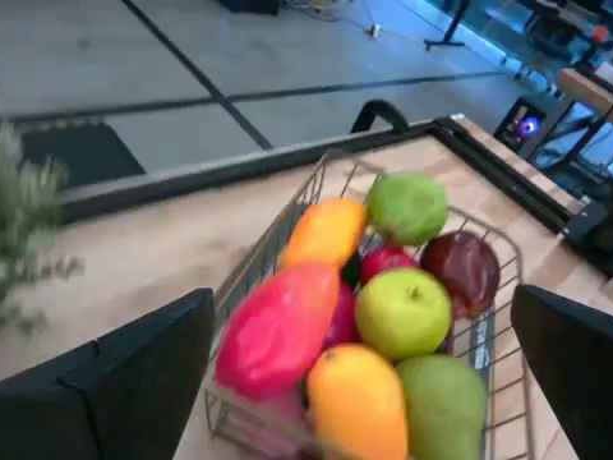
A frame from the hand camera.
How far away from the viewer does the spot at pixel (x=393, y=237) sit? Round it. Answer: Approx. 36 centimetres
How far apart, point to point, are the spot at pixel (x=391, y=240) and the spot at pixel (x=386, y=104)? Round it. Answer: Approx. 45 centimetres
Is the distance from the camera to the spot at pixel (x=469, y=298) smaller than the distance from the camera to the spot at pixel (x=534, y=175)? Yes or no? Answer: Yes
